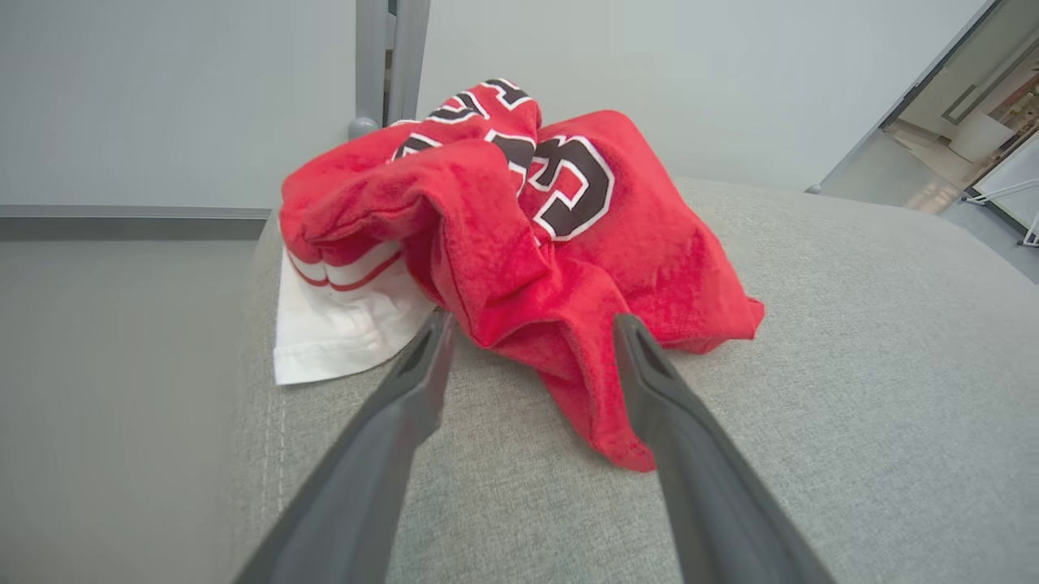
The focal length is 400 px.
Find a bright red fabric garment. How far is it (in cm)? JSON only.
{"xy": [553, 238], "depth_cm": 17.1}
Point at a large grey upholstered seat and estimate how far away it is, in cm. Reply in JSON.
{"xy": [871, 404], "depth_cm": 23.9}
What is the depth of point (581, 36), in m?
0.53
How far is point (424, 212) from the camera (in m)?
0.13
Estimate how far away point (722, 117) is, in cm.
69.9
